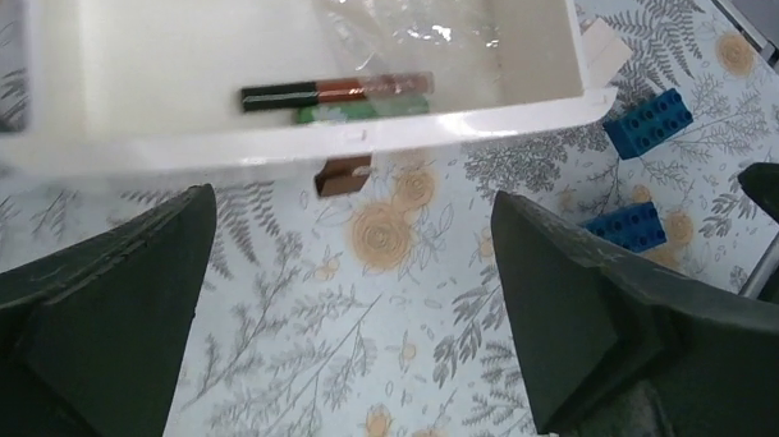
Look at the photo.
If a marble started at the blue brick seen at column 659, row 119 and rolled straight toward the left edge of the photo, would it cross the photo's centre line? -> Yes.
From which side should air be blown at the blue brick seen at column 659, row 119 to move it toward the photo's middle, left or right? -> Right.
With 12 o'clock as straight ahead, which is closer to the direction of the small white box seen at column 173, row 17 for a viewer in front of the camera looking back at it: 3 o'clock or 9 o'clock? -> 3 o'clock.
